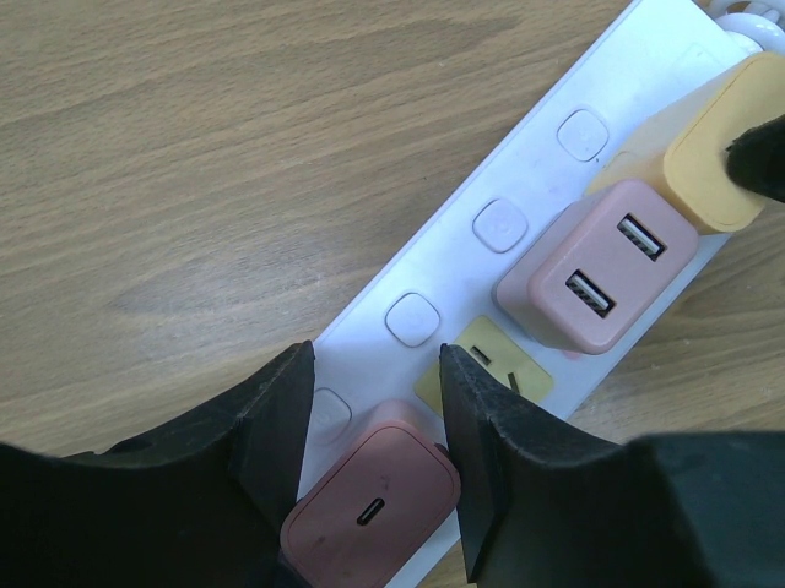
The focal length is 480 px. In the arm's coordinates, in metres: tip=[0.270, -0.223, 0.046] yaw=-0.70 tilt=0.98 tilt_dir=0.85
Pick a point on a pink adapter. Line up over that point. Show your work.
Pink adapter: pixel (620, 244)
Where the gripper would land: (377, 352)
Offset right in the picture ≈ 0.057 m
Offset up in the picture ≈ 0.024 m
Picture right, in the arm's axes = (cos(yaw), sin(yaw)) = (cos(-0.70), sin(-0.70)) = (0.765, -0.644)
Picture up, in the arm's axes = (-sin(yaw), cos(yaw)) = (0.644, 0.765)
Move = offset right × picture right + offset up × picture up = 0.057 × (0.765, -0.644) + 0.024 × (0.644, 0.765) = (0.059, -0.018) m
Target = tip + move = (0.270, -0.223) + (0.059, -0.018) = (0.329, -0.241) m
Length of the move = √(0.059² + (-0.018)²) = 0.062 m
Lined up already (within 0.02 m)? 0.062 ≥ 0.02, so no
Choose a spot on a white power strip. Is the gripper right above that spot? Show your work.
White power strip: pixel (664, 48)
Where the gripper would land: (377, 352)
Offset right in the picture ≈ 0.097 m
Offset up in the picture ≈ 0.100 m
Picture right, in the arm's axes = (cos(yaw), sin(yaw)) = (cos(-0.70), sin(-0.70)) = (0.765, -0.644)
Picture up, in the arm's axes = (-sin(yaw), cos(yaw)) = (0.644, 0.765)
Move = offset right × picture right + offset up × picture up = 0.097 × (0.765, -0.644) + 0.100 × (0.644, 0.765) = (0.139, 0.014) m
Target = tip + move = (0.270, -0.223) + (0.139, 0.014) = (0.409, -0.209) m
Length of the move = √(0.139² + 0.014²) = 0.140 m
Lined up (within 0.02 m)? 0.140 ≥ 0.02, so no
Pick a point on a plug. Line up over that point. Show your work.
Plug: pixel (675, 152)
Where the gripper would land: (377, 352)
Offset right in the picture ≈ 0.070 m
Offset up in the picture ≈ 0.046 m
Picture right, in the arm's axes = (cos(yaw), sin(yaw)) = (cos(-0.70), sin(-0.70)) = (0.765, -0.644)
Picture up, in the arm's axes = (-sin(yaw), cos(yaw)) = (0.644, 0.765)
Move = offset right × picture right + offset up × picture up = 0.070 × (0.765, -0.644) + 0.046 × (0.644, 0.765) = (0.083, -0.010) m
Target = tip + move = (0.270, -0.223) + (0.083, -0.010) = (0.353, -0.233) m
Length of the move = √(0.083² + (-0.010)²) = 0.084 m
Lined up already (within 0.02 m)? 0.084 ≥ 0.02, so no
